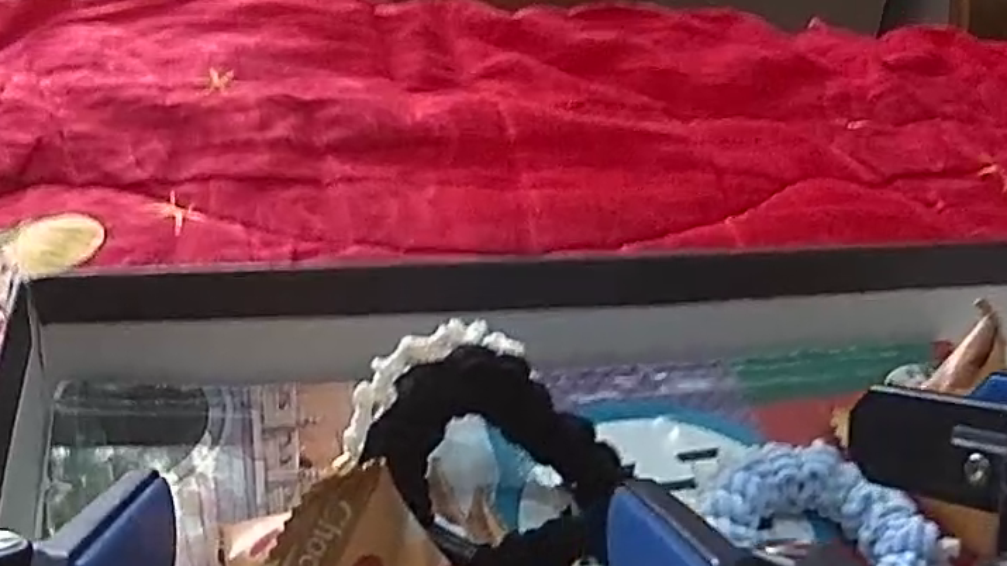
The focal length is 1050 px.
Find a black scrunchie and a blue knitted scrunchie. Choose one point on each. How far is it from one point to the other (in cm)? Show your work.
Black scrunchie: pixel (480, 383), depth ≈ 22.2 cm
Blue knitted scrunchie: pixel (785, 478), depth ≈ 23.2 cm
Difference across the image ≈ 7.8 cm
Depth difference = 23.2 - 22.2 = 1.0 cm
Total distance = √(difference across the image² + depth difference²) = √(7.8² + 1.0²) = 7.9 cm
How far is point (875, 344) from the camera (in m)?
0.29
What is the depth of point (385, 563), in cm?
17.4
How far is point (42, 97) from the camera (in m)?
0.40
